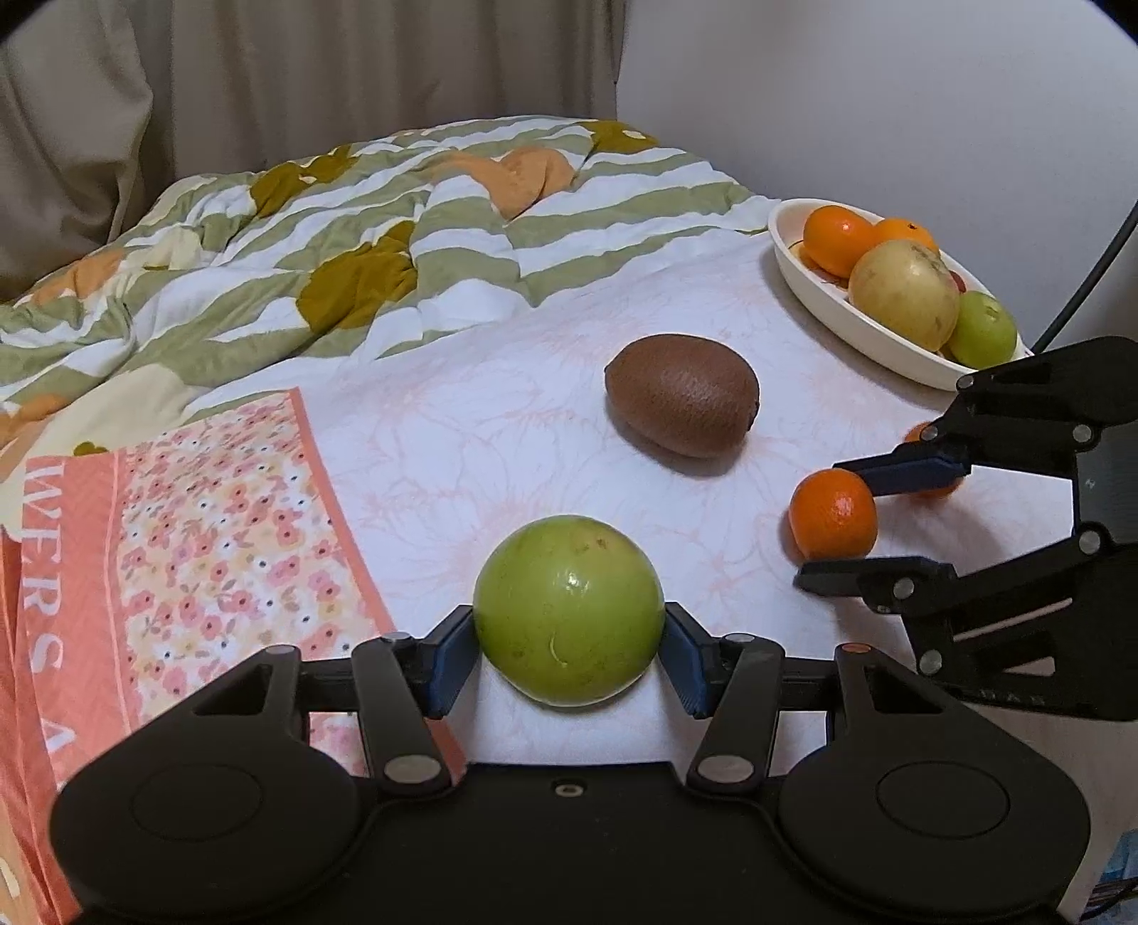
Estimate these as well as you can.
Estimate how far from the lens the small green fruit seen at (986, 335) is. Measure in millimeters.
The camera is 237 millimeters from the small green fruit seen at (986, 335).
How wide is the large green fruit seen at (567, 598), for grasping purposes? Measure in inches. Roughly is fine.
Probably around 2 inches.
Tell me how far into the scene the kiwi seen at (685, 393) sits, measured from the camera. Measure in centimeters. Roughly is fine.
It's roughly 19 centimeters from the lens.
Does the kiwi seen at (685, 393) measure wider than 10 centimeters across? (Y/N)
N
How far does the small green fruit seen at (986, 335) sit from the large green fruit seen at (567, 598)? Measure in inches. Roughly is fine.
That's roughly 12 inches.
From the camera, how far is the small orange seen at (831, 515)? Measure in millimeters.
About 169 millimeters from the camera.
